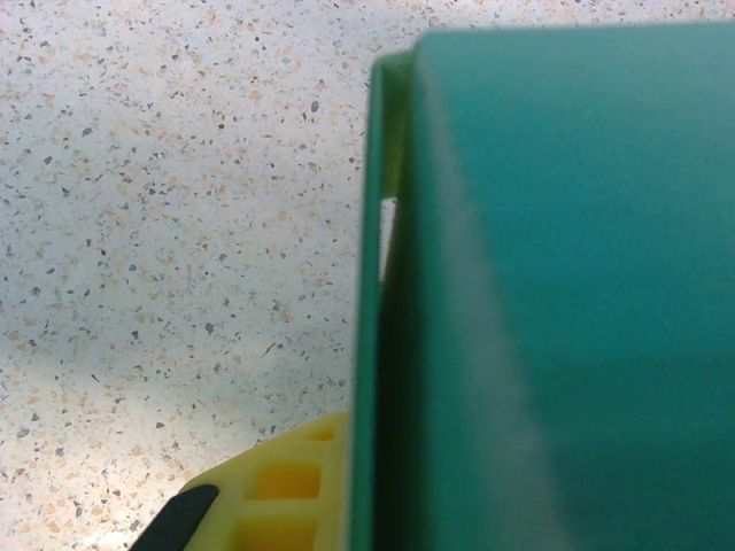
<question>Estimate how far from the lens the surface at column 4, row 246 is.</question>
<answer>Approx. 0.172 m</answer>
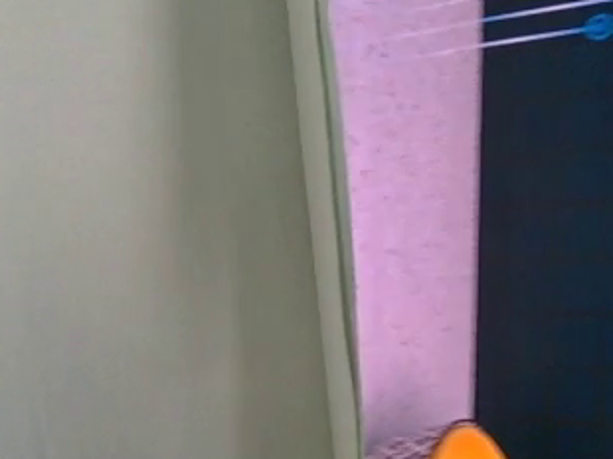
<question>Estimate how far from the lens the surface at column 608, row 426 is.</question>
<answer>Approx. 0.497 m</answer>
